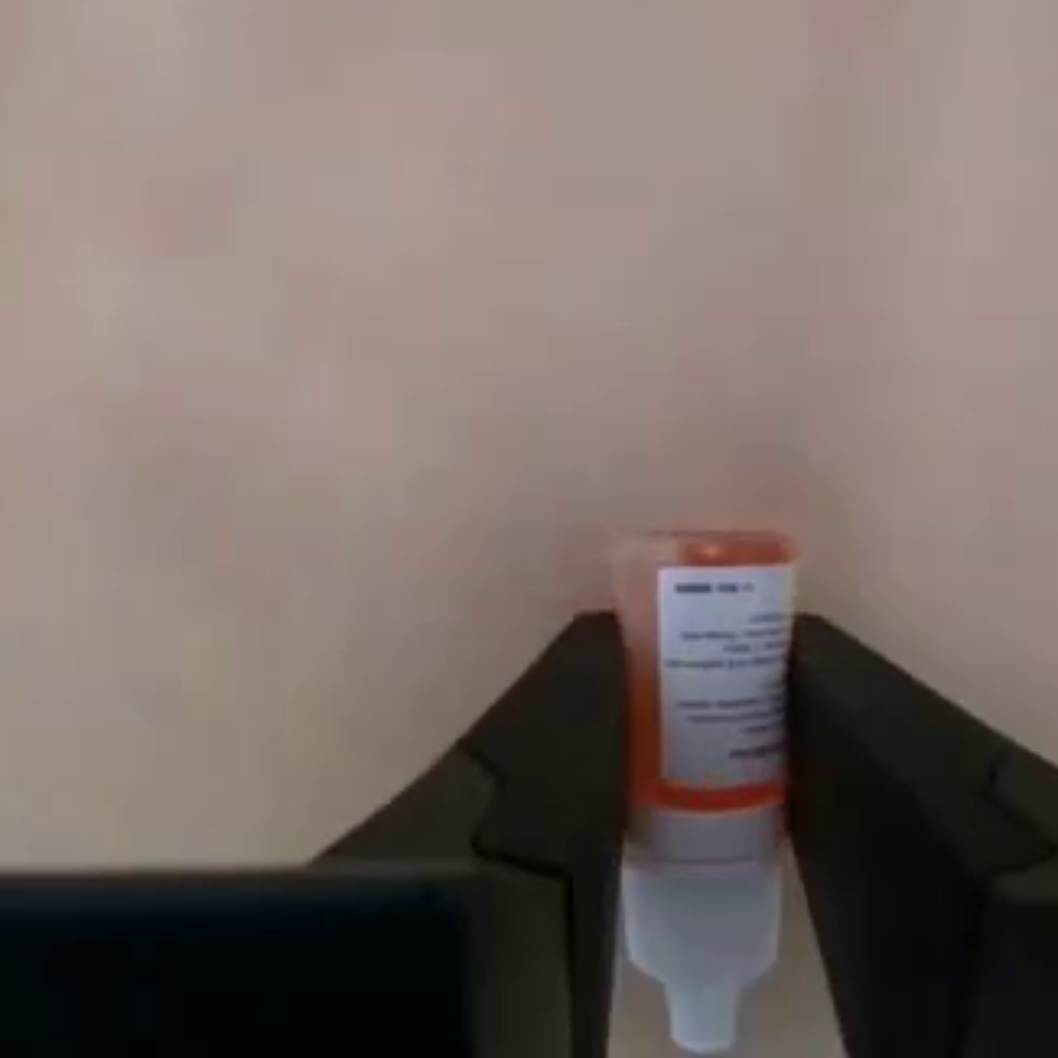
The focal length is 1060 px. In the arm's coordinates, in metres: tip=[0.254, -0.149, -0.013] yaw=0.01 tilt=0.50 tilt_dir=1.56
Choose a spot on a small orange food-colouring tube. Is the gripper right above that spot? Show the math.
Small orange food-colouring tube: pixel (704, 626)
Going straight down, the gripper lands at: (704, 671)
Offset right in the picture ≈ -0.002 m
Offset up in the picture ≈ 0.005 m
Picture right, in the arm's axes = (cos(yaw), sin(yaw)) = (cos(0.01), sin(0.01)) = (1.000, 0.010)
Picture up, in the arm's axes = (-sin(yaw), cos(yaw)) = (-0.010, 1.000)
Move = offset right × picture right + offset up × picture up = -0.002 × (1.000, 0.010) + 0.005 × (-0.010, 1.000) = (-0.002, 0.005) m
Goal = tip + move = (0.254, -0.149) + (-0.002, 0.005) = (0.252, -0.144) m
Distance to move = √((-0.002)² + 0.005²) = 0.005 m
Lined up (within 0.02 m)? 0.005 < 0.02, so yes
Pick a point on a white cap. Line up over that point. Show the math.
White cap: pixel (698, 952)
Going straight down, the gripper lands at: (704, 671)
Offset right in the picture ≈ -0.002 m
Offset up in the picture ≈ -0.025 m
Picture right, in the arm's axes = (cos(yaw), sin(yaw)) = (cos(0.01), sin(0.01)) = (1.000, 0.010)
Picture up, in the arm's axes = (-sin(yaw), cos(yaw)) = (-0.010, 1.000)
Move = offset right × picture right + offset up × picture up = -0.002 × (1.000, 0.010) + (-0.025) × (-0.010, 1.000) = (-0.002, -0.025) m
Goal = tip + move = (0.254, -0.149) + (-0.002, -0.025) = (0.252, -0.174) m
Distance to move = √((-0.002)² + (-0.025)²) = 0.025 m
Already lined up (within 0.02 m)? 0.025 ≥ 0.02, so no
